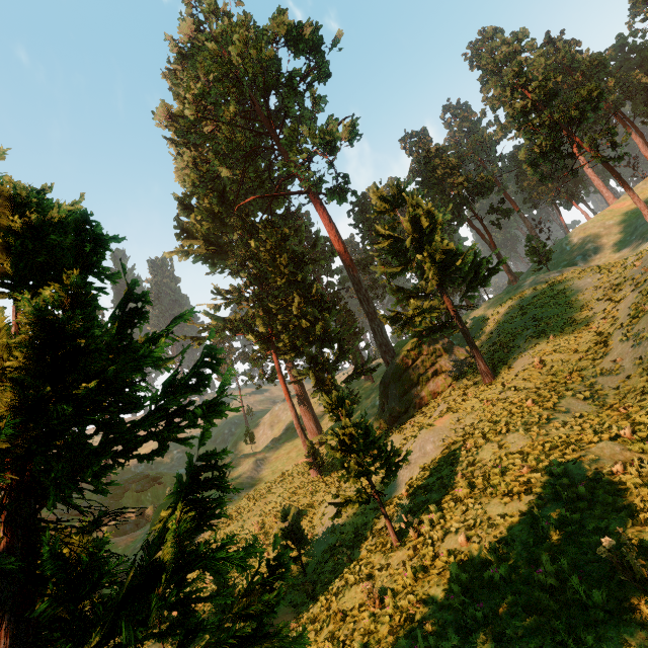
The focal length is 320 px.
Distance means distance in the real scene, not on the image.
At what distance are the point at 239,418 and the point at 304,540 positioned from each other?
200 ft

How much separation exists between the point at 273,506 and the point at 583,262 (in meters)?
46.3

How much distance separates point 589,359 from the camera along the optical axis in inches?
665

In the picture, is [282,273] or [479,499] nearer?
[479,499]

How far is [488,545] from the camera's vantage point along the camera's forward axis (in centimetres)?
848

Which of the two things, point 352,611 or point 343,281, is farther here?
point 343,281

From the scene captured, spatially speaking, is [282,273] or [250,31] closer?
[282,273]

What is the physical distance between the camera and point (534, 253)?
135ft

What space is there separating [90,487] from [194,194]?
191ft

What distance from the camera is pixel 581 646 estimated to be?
5.04m

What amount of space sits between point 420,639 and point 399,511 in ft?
28.3

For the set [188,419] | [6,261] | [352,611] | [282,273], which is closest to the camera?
[188,419]

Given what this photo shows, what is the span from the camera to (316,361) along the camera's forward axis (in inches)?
1076

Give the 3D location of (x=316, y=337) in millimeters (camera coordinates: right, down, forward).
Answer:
(-648, 1167, 27656)

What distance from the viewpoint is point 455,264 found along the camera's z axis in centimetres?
1997

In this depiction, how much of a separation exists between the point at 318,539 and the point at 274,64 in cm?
3951

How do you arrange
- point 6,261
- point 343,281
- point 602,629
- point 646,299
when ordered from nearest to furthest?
point 6,261 → point 602,629 → point 646,299 → point 343,281

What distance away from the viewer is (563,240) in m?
48.3

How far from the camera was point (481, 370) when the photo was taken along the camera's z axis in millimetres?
21406

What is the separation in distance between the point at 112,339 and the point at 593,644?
8.35 m

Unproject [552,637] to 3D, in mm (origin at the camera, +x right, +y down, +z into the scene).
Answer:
(3757, 5157, 5332)

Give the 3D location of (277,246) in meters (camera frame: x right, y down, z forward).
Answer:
(-4.40, -7.39, 30.92)

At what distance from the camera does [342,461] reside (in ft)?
46.6
